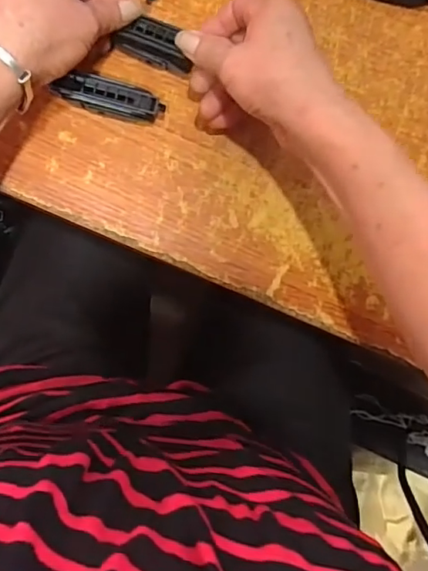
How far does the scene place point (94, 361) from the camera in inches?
18.24

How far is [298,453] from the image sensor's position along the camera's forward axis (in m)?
0.480

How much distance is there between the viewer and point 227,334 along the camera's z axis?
496 mm

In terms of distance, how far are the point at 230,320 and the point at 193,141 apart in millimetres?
179

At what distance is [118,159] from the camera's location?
0.379 meters

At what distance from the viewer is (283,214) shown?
1.315 ft

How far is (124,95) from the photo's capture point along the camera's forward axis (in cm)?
35.7

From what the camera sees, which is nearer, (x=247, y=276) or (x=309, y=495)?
(x=309, y=495)

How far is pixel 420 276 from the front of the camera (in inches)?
11.35

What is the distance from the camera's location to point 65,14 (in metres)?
0.290

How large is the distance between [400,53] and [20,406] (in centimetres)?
41.4

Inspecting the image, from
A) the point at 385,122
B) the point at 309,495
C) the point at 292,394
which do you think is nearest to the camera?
the point at 309,495

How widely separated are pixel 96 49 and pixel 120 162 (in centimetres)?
8.1

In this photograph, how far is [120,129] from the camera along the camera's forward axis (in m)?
0.379

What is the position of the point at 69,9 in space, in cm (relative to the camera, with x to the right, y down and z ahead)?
(-8.6, -16.5, 29.2)

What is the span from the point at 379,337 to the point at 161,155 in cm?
20.9

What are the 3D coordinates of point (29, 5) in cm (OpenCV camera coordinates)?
(-10.6, -16.1, 27.9)

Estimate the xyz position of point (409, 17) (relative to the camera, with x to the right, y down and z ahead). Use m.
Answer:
(0.157, -0.216, 0.418)

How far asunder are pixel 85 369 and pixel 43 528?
0.763ft

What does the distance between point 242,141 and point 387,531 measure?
0.684 metres

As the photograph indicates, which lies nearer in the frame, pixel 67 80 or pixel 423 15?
pixel 67 80

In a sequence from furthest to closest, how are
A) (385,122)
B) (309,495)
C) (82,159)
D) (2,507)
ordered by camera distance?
(385,122) > (82,159) > (309,495) > (2,507)

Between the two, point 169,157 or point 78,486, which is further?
point 169,157
